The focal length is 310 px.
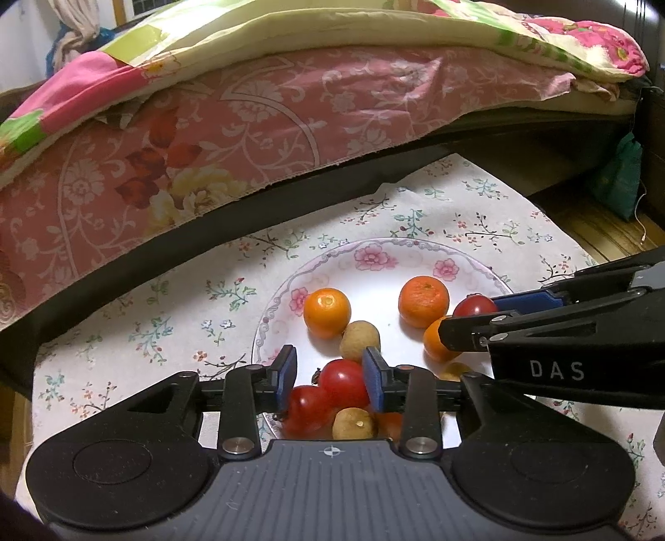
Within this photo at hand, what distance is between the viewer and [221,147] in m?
0.228

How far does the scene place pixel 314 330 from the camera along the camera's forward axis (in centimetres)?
19.9

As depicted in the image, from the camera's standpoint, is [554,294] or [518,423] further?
[554,294]

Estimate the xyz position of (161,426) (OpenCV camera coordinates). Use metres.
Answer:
(-0.042, 0.036, 0.062)

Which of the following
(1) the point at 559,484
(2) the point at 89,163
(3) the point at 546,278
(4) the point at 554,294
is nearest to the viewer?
(1) the point at 559,484

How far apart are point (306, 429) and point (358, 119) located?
0.841ft

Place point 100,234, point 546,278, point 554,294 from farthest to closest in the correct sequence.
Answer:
point 546,278, point 100,234, point 554,294

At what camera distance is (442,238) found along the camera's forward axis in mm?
277

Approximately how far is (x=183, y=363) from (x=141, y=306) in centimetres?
8.4

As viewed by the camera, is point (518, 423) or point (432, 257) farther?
point (432, 257)

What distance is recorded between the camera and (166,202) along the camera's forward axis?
0.225 metres

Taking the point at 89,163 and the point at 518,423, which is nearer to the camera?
the point at 518,423

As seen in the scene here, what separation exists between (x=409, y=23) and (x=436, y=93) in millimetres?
86

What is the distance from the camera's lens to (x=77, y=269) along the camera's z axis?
8.26 inches

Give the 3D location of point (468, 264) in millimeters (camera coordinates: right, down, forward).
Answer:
(101, -13, 215)

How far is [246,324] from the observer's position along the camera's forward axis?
0.234 meters

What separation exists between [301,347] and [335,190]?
0.164 metres

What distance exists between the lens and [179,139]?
210 mm

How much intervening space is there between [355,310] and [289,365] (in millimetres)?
106

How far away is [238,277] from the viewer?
0.867 feet

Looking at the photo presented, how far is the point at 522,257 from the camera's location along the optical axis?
0.828 ft

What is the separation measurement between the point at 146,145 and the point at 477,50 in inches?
15.46

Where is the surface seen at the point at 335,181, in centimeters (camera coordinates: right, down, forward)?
(0.3, -9.7, 29.0)
